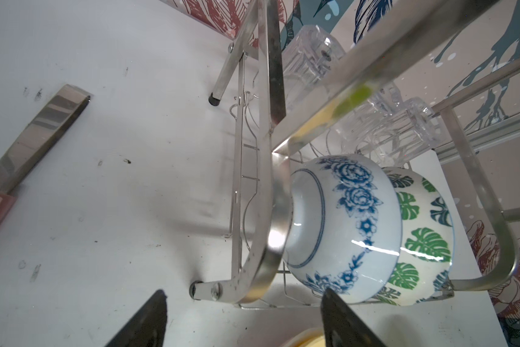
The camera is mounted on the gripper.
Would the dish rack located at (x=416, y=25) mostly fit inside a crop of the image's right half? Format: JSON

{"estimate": "yes"}

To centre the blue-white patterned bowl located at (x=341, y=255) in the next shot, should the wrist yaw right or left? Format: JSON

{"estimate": "right"}

